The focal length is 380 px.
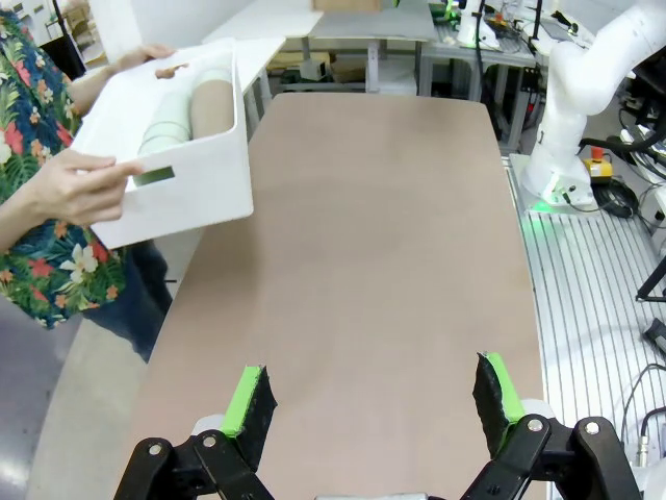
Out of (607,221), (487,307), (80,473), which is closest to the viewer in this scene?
(487,307)

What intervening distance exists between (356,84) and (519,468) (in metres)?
3.01

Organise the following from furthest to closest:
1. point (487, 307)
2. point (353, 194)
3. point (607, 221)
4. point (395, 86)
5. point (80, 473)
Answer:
1. point (395, 86)
2. point (80, 473)
3. point (607, 221)
4. point (353, 194)
5. point (487, 307)

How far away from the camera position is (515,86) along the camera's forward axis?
2.13 m

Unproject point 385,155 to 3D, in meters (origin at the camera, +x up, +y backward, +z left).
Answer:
(0.225, -0.813, -0.110)

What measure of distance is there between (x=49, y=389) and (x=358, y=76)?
3.08 metres

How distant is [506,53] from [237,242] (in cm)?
182.9

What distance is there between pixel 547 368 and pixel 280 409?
50.0 cm

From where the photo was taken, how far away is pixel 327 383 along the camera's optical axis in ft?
1.66

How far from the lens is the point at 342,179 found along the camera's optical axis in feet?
2.52

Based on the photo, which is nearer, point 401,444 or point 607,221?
point 401,444

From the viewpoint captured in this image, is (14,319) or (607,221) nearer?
(607,221)

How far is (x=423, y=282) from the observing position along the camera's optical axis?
59.9 cm

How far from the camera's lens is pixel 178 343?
555 mm

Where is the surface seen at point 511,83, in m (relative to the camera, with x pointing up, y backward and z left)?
(1.199, -2.230, -1.215)

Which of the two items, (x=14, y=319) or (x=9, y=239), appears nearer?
(x=9, y=239)

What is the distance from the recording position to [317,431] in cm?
46.1

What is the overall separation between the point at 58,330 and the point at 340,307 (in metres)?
1.82

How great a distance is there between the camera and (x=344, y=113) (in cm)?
94.6

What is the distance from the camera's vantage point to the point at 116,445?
1.23 metres

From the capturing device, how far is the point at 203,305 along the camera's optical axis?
597 mm

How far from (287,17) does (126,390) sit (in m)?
2.23

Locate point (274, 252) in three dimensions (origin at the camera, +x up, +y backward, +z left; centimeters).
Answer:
(0.8, -65.9, 10.9)
